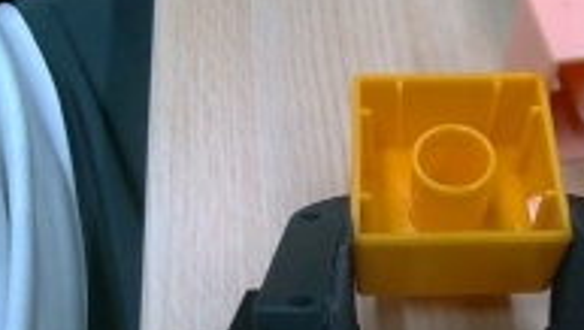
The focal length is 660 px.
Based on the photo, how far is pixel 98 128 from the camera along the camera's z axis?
0.731ft

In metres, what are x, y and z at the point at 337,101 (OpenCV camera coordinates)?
(0.010, -0.013, 0.140)

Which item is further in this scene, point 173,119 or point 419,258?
point 173,119

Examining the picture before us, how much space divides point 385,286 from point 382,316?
0.025 m

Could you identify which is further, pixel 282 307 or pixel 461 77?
pixel 461 77

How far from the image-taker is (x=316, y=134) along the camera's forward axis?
0.136 m

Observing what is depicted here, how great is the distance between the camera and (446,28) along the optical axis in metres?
0.148

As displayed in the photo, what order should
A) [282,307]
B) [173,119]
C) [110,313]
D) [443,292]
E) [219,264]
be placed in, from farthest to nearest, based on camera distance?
[110,313] > [173,119] > [219,264] > [443,292] > [282,307]

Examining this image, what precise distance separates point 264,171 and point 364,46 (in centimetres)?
3.8

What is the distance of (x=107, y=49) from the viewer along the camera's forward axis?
24.7cm

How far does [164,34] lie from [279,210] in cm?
5.4

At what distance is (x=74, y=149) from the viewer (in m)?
0.219

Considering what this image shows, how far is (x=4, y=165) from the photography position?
197 mm

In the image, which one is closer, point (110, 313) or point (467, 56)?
point (467, 56)

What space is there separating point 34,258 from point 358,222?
119 millimetres

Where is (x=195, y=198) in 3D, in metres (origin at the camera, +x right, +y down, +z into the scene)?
(-0.018, 0.007, 0.131)

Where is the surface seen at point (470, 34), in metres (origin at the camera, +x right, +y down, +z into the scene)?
(0.041, -0.030, 0.146)

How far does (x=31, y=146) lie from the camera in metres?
0.201

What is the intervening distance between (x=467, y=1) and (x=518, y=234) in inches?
3.48

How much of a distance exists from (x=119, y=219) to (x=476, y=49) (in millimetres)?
119

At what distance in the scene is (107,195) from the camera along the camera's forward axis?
211mm

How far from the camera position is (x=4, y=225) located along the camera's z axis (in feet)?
0.596

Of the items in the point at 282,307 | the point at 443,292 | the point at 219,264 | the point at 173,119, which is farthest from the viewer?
the point at 173,119
